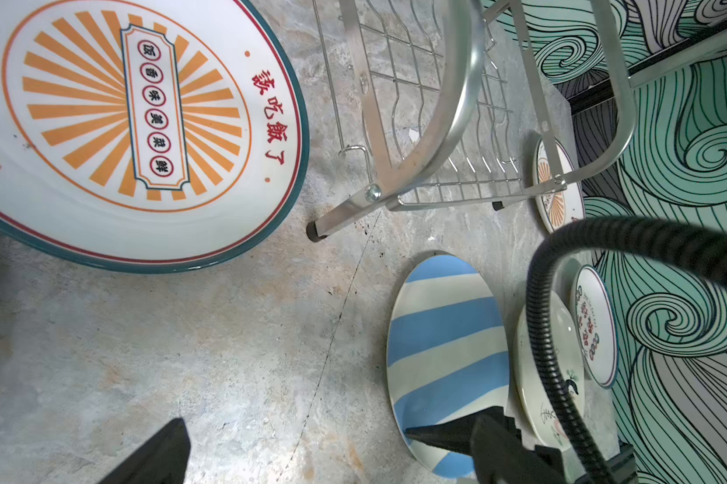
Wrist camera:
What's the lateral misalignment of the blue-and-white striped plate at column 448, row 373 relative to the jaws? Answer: Right by 12.4cm.
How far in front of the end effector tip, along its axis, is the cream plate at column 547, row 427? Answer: About 19.0cm.
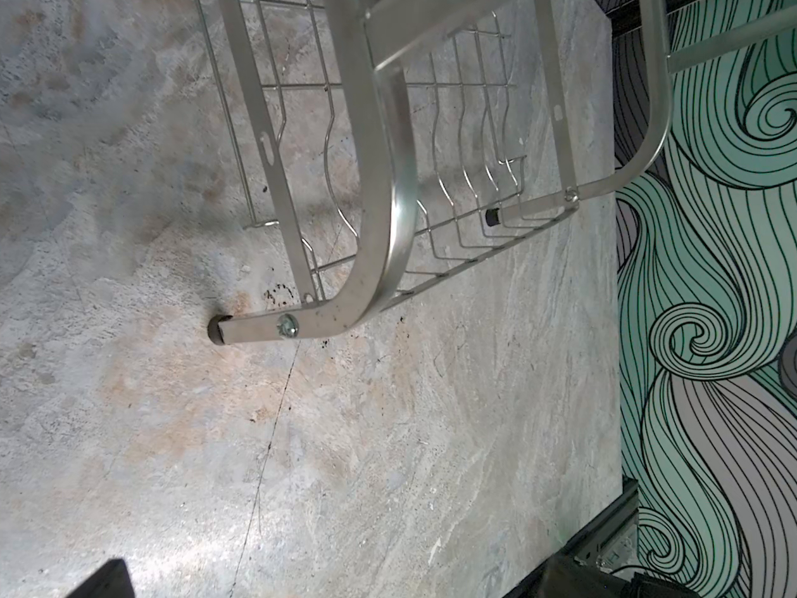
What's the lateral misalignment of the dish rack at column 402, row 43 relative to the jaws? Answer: Right by 1.7cm.
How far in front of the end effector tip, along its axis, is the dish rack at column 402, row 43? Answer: About 5.6cm.
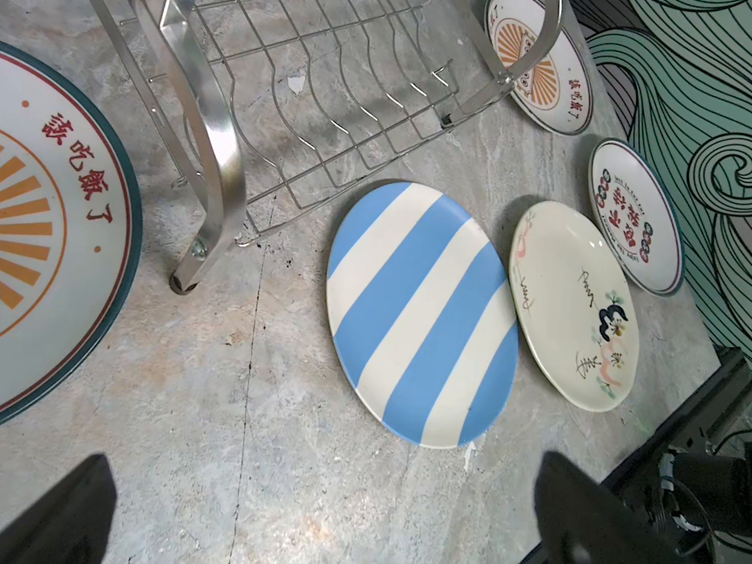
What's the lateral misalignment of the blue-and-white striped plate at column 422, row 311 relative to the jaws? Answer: Right by 8.5cm.
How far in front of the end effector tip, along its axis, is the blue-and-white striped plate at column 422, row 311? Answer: About 23.5cm.
